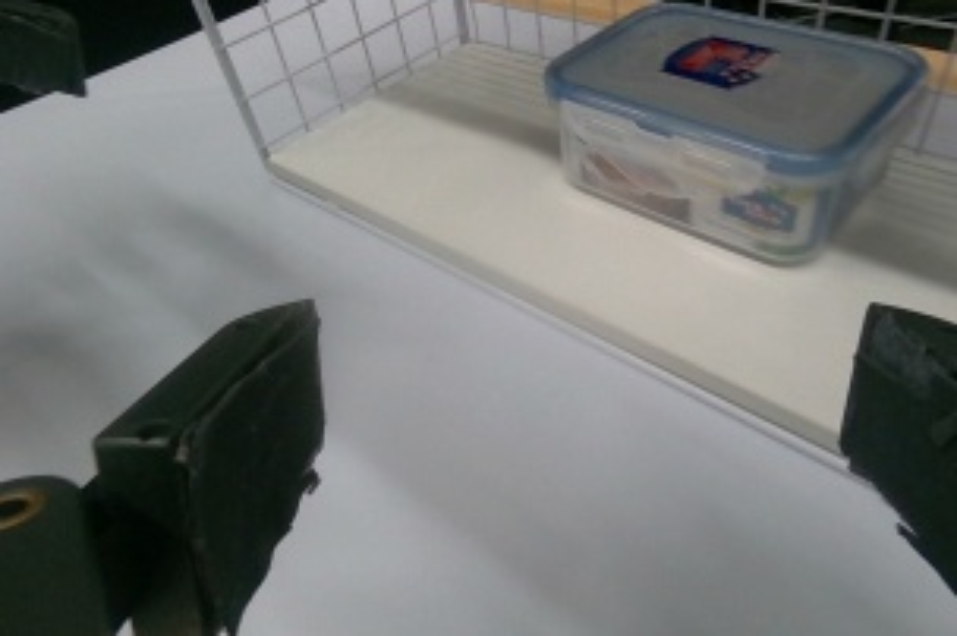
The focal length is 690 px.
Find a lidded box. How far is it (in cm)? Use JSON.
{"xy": [731, 121], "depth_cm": 22.6}
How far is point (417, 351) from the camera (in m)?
0.258
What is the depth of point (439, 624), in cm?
18.3
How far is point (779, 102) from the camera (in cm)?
23.0
